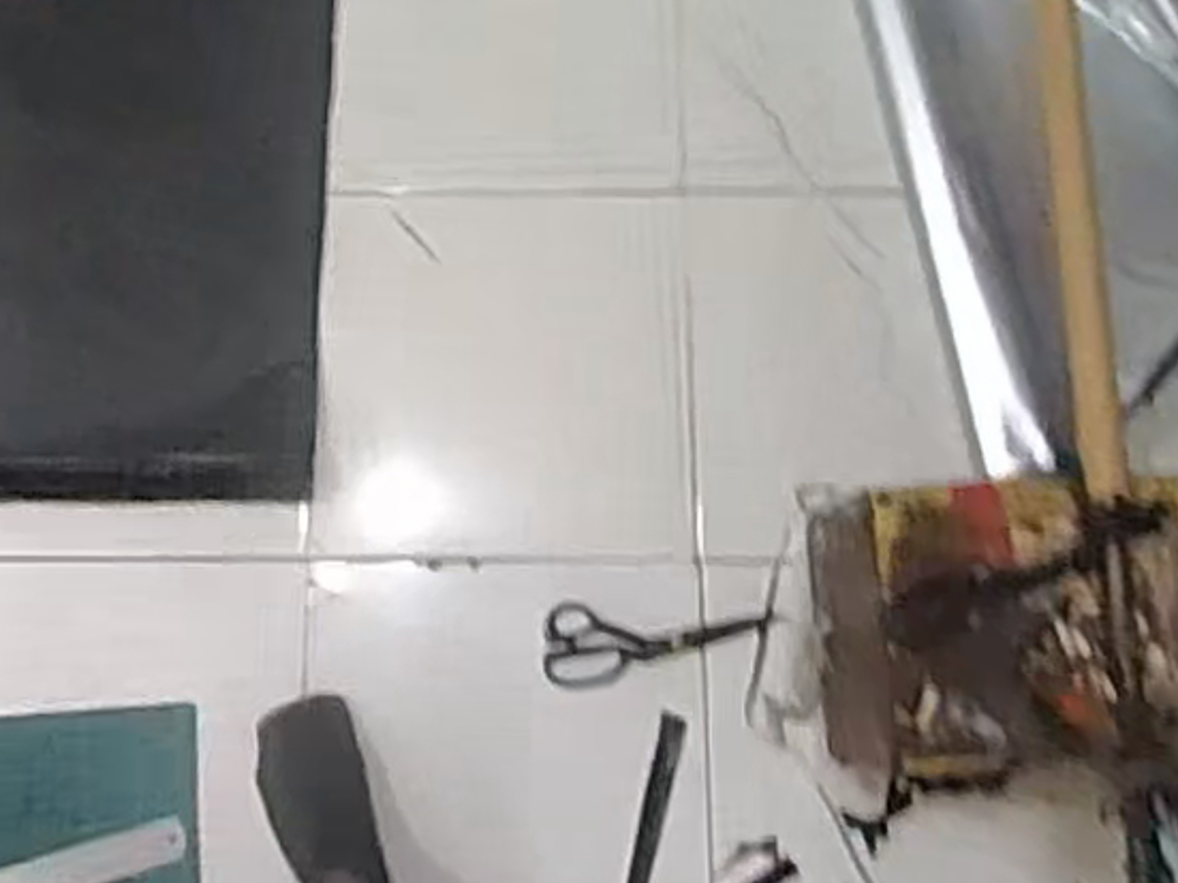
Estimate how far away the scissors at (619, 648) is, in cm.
130.2
